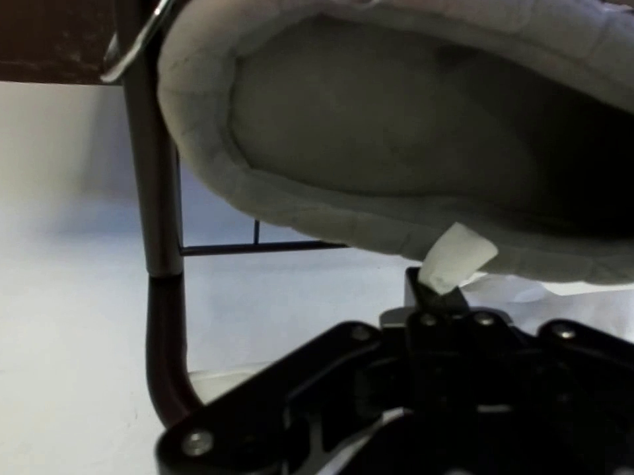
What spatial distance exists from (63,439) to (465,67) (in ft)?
1.552

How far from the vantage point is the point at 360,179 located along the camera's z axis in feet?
0.526

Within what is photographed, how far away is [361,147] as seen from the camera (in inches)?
5.99

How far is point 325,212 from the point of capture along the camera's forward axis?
153mm

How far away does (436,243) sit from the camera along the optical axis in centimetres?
15.6

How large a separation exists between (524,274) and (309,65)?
0.094 m

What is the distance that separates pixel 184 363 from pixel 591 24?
164 mm

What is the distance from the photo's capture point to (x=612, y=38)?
114mm

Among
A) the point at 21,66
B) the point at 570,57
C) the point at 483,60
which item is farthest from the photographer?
the point at 21,66

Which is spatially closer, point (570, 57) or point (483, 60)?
point (570, 57)

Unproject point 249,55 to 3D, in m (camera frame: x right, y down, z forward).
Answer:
(-0.017, -0.046, 0.123)

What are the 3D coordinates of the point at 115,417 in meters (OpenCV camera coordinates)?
(-0.190, 0.172, 0.470)

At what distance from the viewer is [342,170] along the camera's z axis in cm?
15.6

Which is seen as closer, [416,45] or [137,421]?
[416,45]

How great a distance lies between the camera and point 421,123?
15.1 centimetres

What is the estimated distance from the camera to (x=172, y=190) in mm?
178

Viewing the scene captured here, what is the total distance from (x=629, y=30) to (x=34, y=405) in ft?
1.752

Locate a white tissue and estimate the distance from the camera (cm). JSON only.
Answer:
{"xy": [456, 258], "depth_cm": 15.1}
